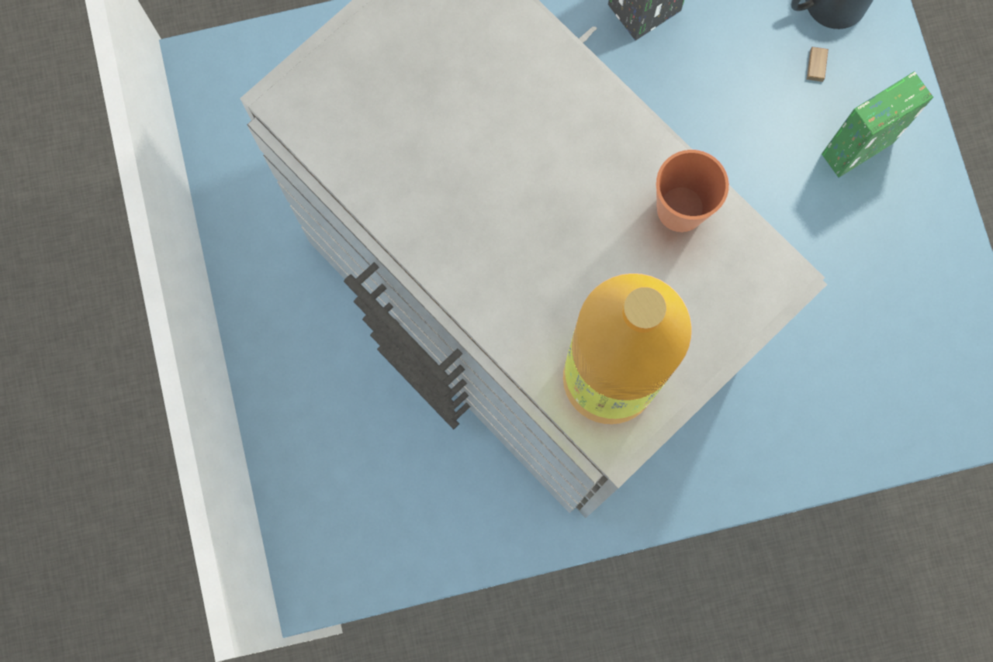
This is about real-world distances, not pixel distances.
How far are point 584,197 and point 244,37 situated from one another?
0.742 m

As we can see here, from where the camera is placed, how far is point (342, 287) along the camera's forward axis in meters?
1.771

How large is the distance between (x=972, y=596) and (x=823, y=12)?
1.089 m

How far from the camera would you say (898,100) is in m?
1.640

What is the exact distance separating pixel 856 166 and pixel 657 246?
617 millimetres

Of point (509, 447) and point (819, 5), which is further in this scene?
point (819, 5)

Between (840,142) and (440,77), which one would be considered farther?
(840,142)

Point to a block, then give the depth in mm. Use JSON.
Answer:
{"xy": [817, 63], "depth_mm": 1816}

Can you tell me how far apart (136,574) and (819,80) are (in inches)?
55.05

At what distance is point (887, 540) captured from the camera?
92.08 inches

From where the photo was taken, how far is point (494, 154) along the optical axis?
1306 mm

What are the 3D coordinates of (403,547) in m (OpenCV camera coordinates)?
(-0.118, 0.274, 1.705)

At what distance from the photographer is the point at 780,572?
232.9 cm

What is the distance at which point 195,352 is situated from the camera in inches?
61.27

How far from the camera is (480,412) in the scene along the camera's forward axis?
164.7 centimetres

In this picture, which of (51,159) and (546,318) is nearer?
(546,318)

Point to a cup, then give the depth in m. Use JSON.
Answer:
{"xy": [690, 189], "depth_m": 1.295}

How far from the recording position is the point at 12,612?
2.318 meters

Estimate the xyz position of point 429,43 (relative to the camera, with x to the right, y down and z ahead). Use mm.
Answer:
(-66, -284, 1329)
